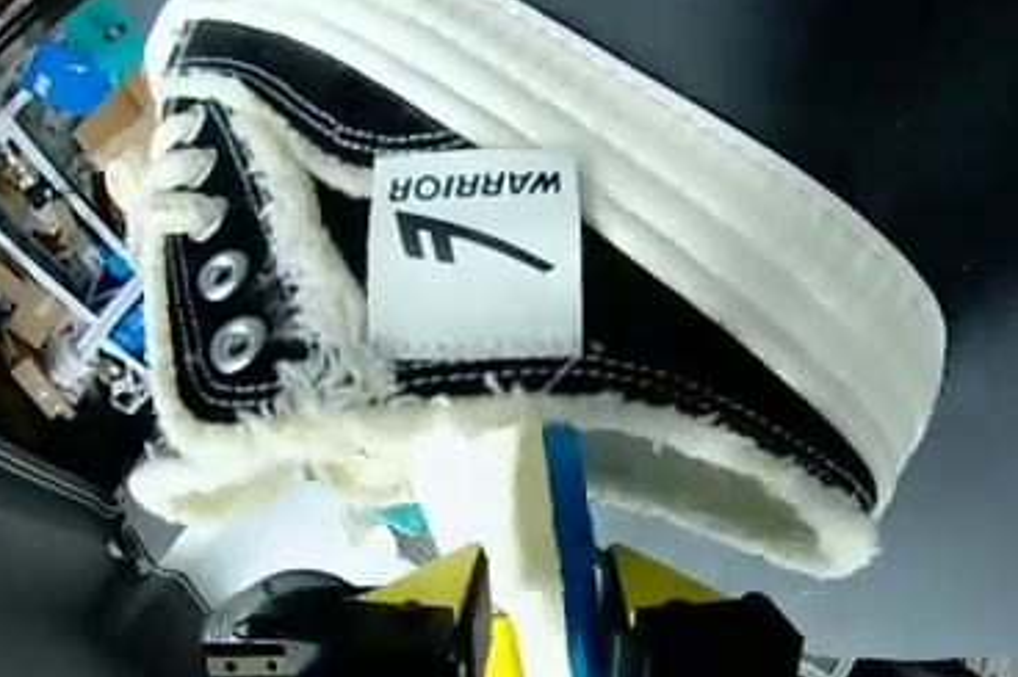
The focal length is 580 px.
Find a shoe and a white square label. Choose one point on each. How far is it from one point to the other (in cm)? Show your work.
Shoe: at (748, 377), depth ≈ 8.8 cm
White square label: at (477, 233), depth ≈ 9.2 cm
Offset in the image plane ≈ 4.9 cm
Depth offset = 9.2 − 8.8 = 0.4 cm
Distance = √(offset in the image plane² + depth offset²) = √(4.9² + 0.4²) = 4.9 cm
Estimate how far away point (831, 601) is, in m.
0.281
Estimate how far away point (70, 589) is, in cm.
236.7
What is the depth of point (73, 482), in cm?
281.1
